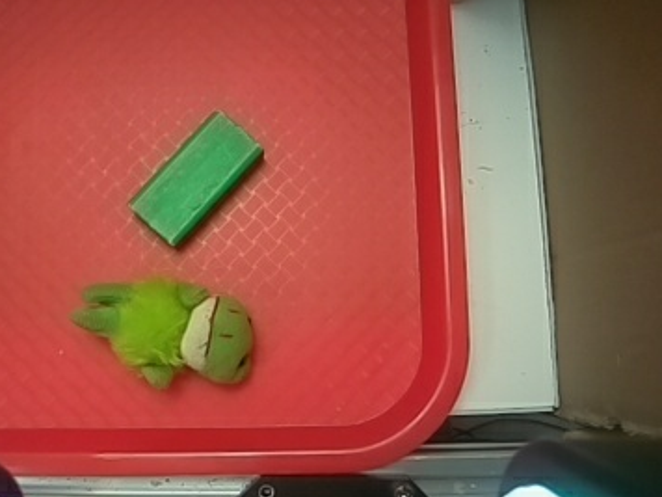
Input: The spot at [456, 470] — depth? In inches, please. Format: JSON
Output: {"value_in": 11.0}
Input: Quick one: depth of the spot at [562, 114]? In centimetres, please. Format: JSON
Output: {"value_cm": 28.4}
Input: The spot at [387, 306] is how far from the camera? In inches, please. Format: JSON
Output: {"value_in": 11.4}
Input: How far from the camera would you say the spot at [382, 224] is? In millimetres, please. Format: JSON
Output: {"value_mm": 294}
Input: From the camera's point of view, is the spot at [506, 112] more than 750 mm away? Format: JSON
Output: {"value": false}
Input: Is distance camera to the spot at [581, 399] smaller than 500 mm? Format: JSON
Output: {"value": true}
